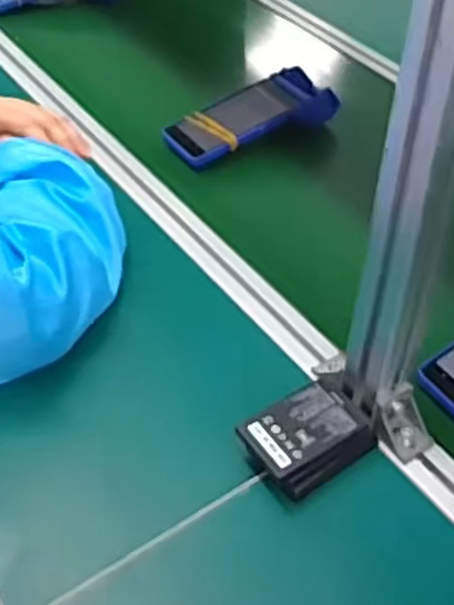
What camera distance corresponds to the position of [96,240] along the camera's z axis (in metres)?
0.74

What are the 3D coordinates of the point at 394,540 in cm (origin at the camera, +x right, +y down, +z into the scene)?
(12.5, 17.6, 60.1)

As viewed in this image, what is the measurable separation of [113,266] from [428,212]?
33.7 centimetres

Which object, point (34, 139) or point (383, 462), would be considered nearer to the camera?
point (383, 462)

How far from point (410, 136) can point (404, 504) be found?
29.1 cm

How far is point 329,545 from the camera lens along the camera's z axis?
1.948ft

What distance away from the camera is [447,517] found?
24.13 inches

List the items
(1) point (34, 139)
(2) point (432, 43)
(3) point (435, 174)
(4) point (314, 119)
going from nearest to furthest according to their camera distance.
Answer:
(2) point (432, 43), (3) point (435, 174), (1) point (34, 139), (4) point (314, 119)

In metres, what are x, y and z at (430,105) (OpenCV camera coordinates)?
(0.121, -0.117, 0.462)

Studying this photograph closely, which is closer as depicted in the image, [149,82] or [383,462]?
[383,462]

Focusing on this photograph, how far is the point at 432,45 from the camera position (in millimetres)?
440

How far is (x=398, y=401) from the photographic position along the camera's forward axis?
64.9 centimetres

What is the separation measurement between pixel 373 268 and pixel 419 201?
0.08 meters

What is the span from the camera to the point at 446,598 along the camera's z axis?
579 mm

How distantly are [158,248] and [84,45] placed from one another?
119.0 centimetres

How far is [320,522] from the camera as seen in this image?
604 millimetres

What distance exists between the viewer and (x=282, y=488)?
0.61m

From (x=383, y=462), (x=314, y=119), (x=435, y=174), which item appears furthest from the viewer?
(x=314, y=119)

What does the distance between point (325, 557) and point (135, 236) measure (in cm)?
38.1

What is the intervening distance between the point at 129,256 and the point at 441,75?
430 mm

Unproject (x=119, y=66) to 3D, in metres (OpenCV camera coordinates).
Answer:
(-0.250, -0.550, 1.844)

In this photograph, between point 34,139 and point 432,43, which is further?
point 34,139

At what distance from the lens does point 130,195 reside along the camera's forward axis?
0.87m
